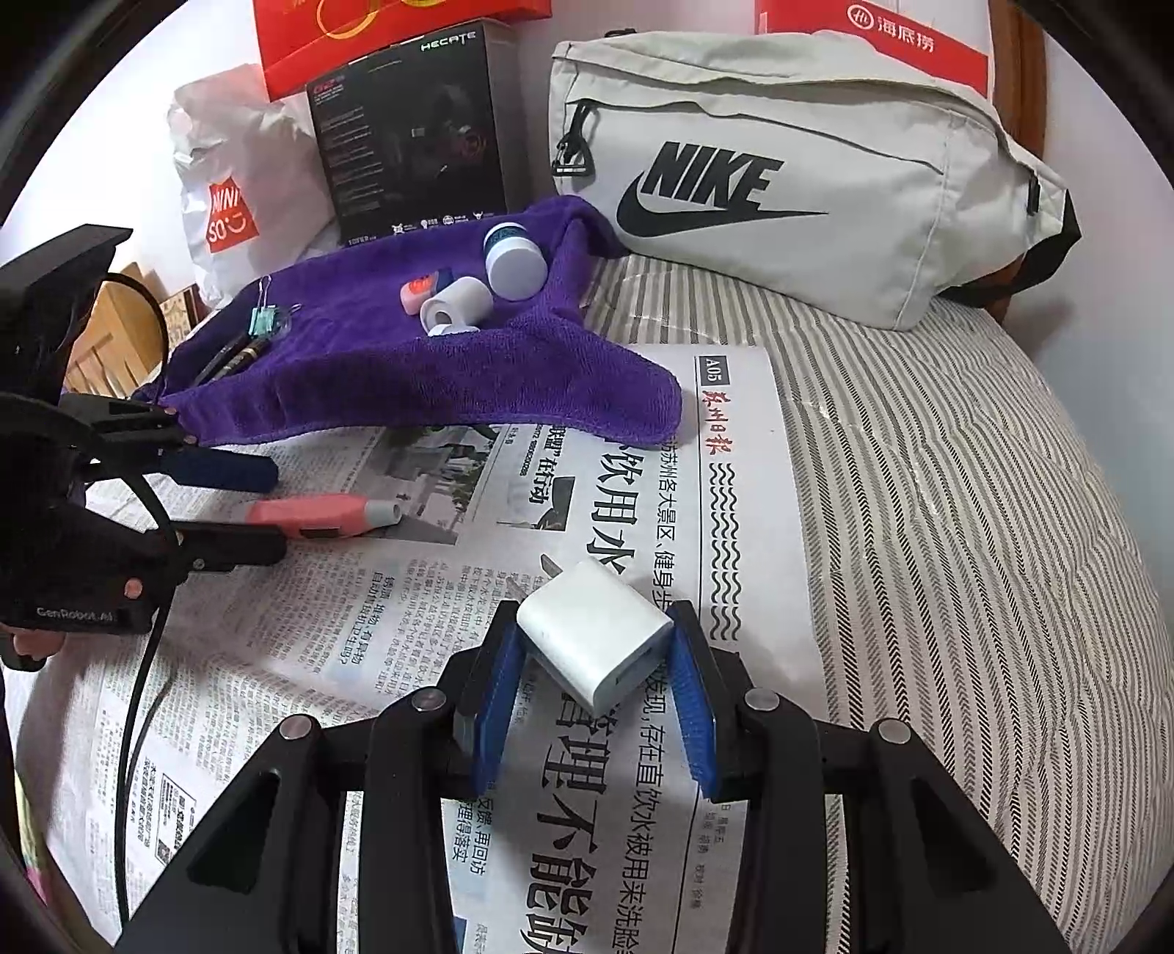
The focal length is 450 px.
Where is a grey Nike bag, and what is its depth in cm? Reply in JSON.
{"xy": [845, 180], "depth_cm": 18.0}
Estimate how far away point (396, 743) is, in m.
0.06
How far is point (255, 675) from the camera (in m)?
0.11
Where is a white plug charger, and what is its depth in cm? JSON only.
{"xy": [593, 630], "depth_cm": 10.1}
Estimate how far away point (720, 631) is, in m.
0.12
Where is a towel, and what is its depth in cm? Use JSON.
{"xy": [352, 362], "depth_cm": 16.9}
